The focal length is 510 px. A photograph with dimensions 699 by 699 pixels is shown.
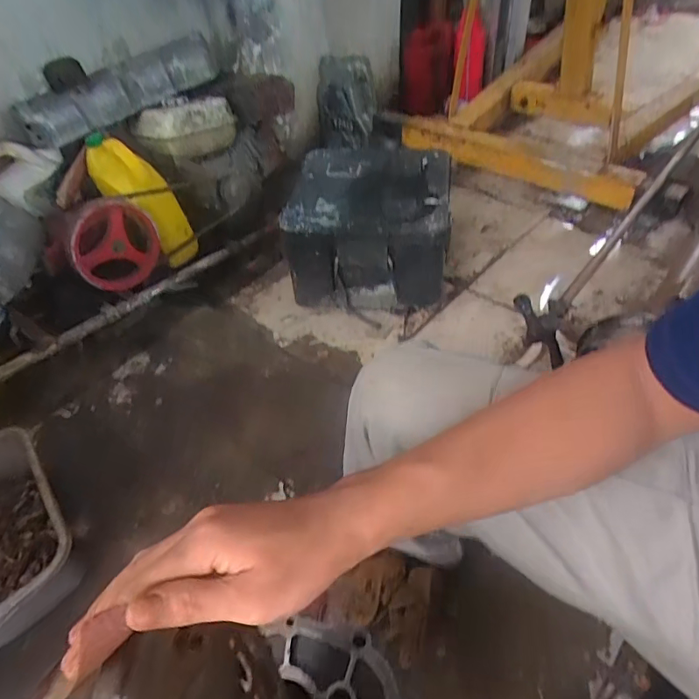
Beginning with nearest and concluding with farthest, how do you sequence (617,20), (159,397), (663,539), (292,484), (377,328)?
(663,539) → (292,484) → (159,397) → (377,328) → (617,20)

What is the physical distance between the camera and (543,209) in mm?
1452

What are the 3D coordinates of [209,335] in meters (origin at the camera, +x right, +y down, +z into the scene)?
(-0.317, -0.033, 1.159)

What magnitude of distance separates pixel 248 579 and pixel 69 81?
3.660 ft

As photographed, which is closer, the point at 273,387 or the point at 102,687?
the point at 102,687

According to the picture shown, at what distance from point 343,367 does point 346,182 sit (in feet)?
1.573

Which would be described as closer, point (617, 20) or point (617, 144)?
point (617, 144)

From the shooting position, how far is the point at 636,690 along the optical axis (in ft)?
2.141

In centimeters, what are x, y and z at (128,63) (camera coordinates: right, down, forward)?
(-45.4, -58.8, 104.9)

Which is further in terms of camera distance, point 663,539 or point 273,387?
point 273,387

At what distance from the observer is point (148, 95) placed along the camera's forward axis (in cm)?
108.5

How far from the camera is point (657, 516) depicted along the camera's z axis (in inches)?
14.39

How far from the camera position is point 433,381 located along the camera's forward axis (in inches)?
16.15

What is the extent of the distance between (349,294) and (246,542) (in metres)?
0.997

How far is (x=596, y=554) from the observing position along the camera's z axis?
0.394m

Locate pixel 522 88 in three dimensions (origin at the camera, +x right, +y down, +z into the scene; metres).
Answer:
(0.541, -0.817, 1.596)

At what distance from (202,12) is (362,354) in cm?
83.1

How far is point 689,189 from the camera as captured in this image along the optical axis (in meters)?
1.129

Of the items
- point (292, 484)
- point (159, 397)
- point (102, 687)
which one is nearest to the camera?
point (102, 687)

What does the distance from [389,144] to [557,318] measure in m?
0.955

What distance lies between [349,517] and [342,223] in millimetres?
874

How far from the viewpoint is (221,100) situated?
1.128 m

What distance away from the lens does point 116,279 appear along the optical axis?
105.1 centimetres
